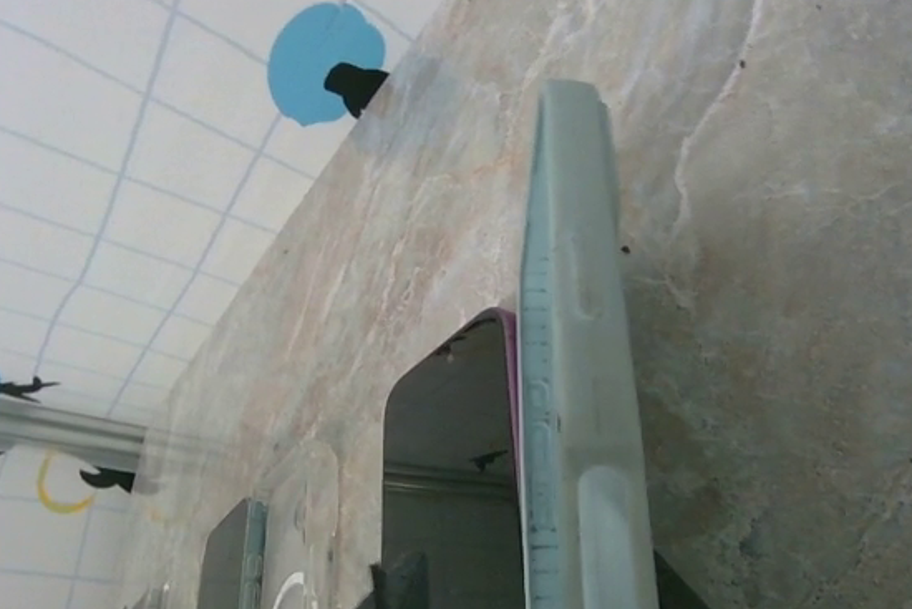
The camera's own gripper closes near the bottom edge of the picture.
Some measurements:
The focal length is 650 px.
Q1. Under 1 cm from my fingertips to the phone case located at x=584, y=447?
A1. no

